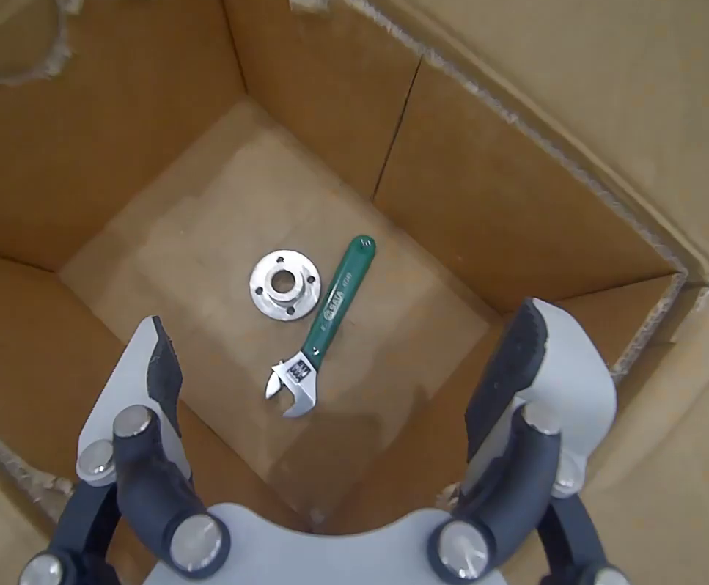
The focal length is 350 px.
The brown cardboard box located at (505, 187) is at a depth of 6.9 inches.
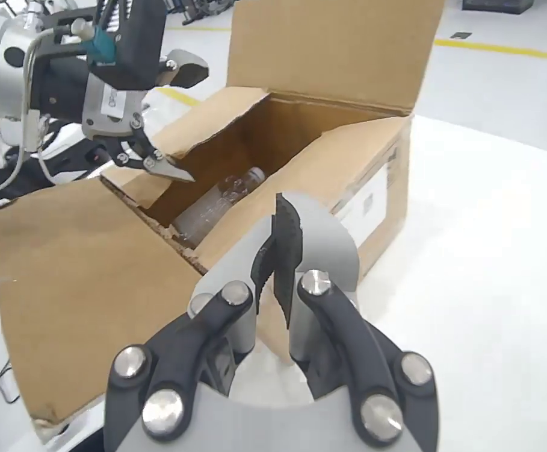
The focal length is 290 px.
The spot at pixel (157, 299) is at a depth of 8.0 inches.
